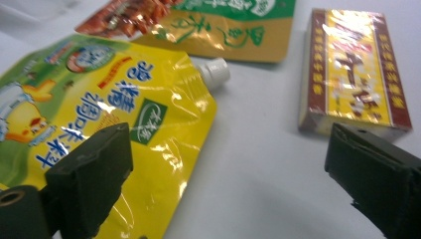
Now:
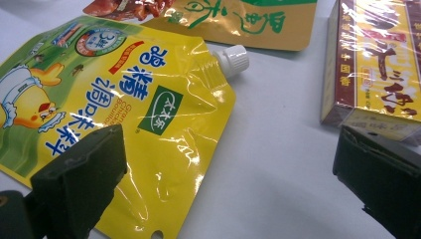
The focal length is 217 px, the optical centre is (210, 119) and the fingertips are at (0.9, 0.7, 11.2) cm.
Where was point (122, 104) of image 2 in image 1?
[111, 117]
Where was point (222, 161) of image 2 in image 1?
[206, 168]
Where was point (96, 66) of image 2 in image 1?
[86, 81]
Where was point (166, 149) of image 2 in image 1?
[151, 158]
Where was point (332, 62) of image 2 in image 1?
[306, 72]
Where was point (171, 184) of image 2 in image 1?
[156, 191]
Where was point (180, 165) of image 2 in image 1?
[164, 173]
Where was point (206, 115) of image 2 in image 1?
[189, 124]
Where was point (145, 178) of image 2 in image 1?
[131, 187]
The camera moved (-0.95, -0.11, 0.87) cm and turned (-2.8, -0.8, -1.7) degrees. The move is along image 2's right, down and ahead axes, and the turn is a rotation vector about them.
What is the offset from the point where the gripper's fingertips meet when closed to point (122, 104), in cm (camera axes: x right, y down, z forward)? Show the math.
Match in image 1: (111, 117)
Lens distortion: small
Without the rotation = (111, 117) rotated by (2.8, 0.8, 1.7) degrees = (115, 104)
Disparity in x = 115 - 122 = -7 px, too small to triangulate
Depth ~ 14.7 cm
Right of the camera = (x - centre x) * depth / focal length = (122 - 210) * 14.7 / 217 = -6.0 cm
Down from the camera = (y - centre y) * depth / focal length = (104 - 119) * 14.7 / 217 = -1.0 cm
From the fingertips = (right, down, depth) - fingertips = (-6.0, -1.0, 14.7) - (0.9, 0.7, 11.2) = (-6.9, -1.7, 3.5) cm
Would closing now pinch that exact spot? no
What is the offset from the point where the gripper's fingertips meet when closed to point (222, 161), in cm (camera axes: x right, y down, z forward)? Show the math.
Match in image 1: (206, 168)
Lens distortion: small
Without the rotation = (206, 168) rotated by (2.8, 0.8, 1.7) degrees = (208, 157)
Disparity in x = 208 - 222 = -14 px
Pixels from centre = 208 - 210 = -2 px
Depth = (focal length * move right - pixels from centre * move ahead) / disparity = (217 * (-0.95) - (-2) * 0.87) / (-14) = (-206.15 - (-1.74)) / (-14) = -204.41 / (-14) = 14.6 cm
Right of the camera = (x - centre x) * depth / focal length = (222 - 210) * 14.6 / 217 = 0.8 cm
Down from the camera = (y - centre y) * depth / focal length = (161 - 119) * 14.6 / 217 = 2.8 cm
From the fingertips = (right, down, depth) - fingertips = (0.8, 2.8, 14.6) - (0.9, 0.7, 11.2) = (-0.1, 2.1, 3.4) cm
Would closing now pinch that exact spot? no
